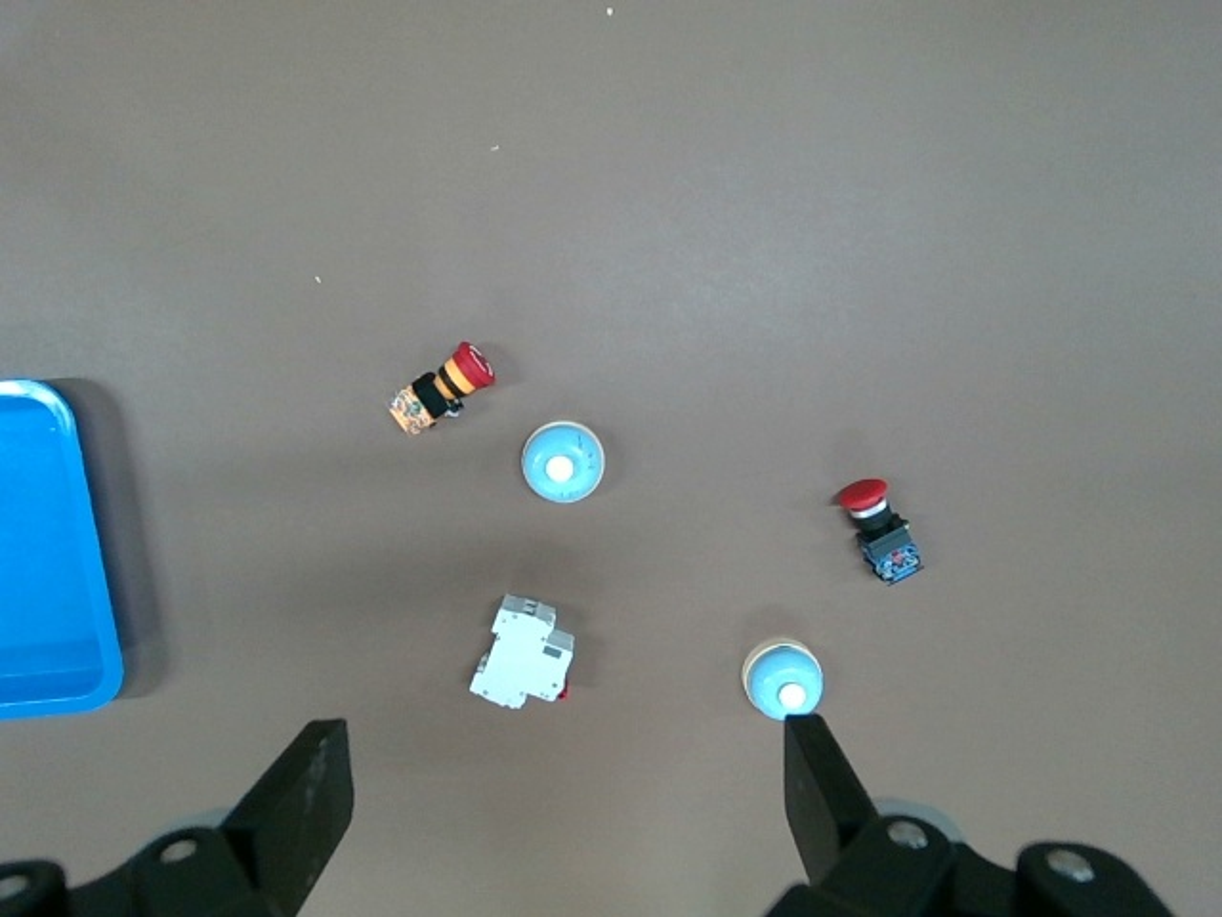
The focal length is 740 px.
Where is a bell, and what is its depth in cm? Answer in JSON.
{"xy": [781, 677], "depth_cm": 58.5}
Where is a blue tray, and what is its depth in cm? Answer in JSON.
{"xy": [48, 554], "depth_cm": 58.7}
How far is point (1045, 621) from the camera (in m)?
0.608
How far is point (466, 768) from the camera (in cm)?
62.5
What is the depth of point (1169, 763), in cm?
62.8
